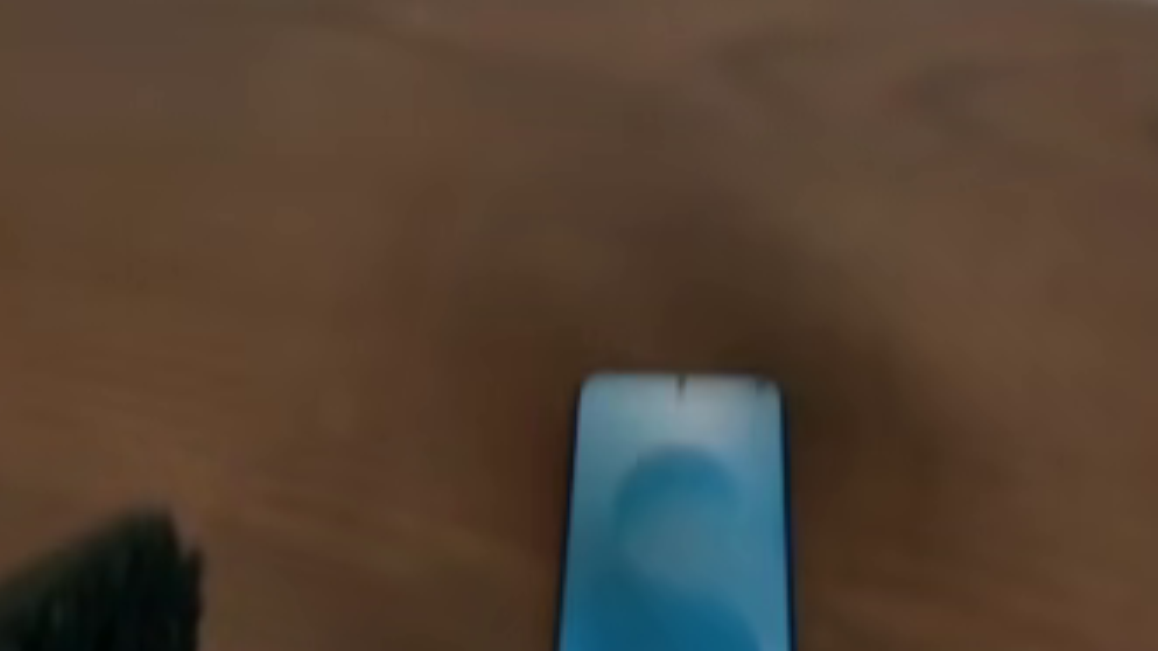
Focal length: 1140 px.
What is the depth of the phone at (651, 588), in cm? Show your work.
True size ≈ 7.2 cm
Opposite edges: (565, 588), (788, 588)
Size in the image = 788 - 565 = 223 px
Distance from the camera = focal length × true size / size in the image = 1140 × 7.2 / 223 = 36.8 cm
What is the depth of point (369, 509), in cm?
38.1
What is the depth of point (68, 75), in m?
0.492
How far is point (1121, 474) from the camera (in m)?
0.406
